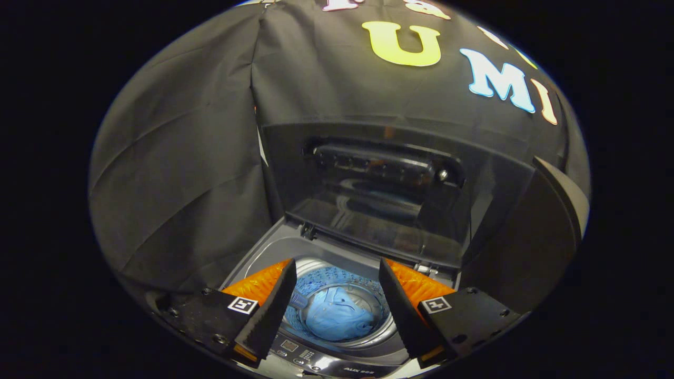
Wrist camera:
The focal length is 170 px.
depth to the small grey top-loading washing machine at 274,245: 13.0 inches
distance the small grey top-loading washing machine at 274,245 to the point at 293,221: 3.1 inches
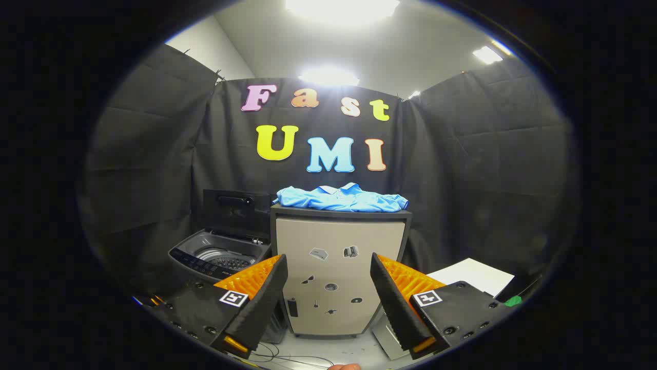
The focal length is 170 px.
depth to the top-loading washing machine at 220,254: 23.8 inches
distance the point at 346,166 to the top-loading washing machine at 220,254: 40.9 inches
